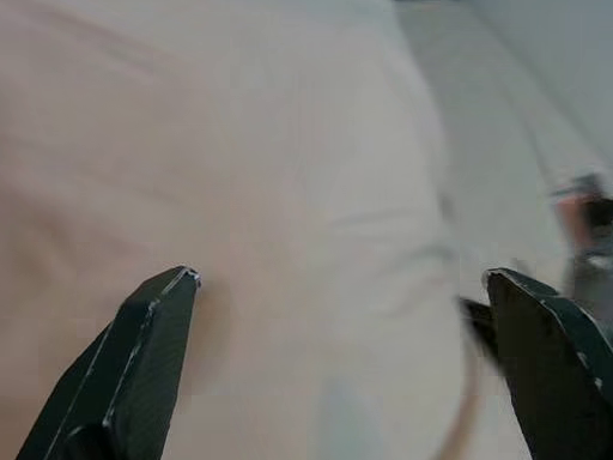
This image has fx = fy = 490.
From the viewpoint, point 529,292 is farther than point 98,411 by approximately 2.6cm.
The distance from the camera to point 161,399 is 8.7cm.
From the viewpoint of this photo, point 607,433 is 6.9cm away.
The estimated depth of point 147,417 from the camera is 8.1cm.
The distance separating point 98,411 and point 507,327 is roughly 7.8cm.
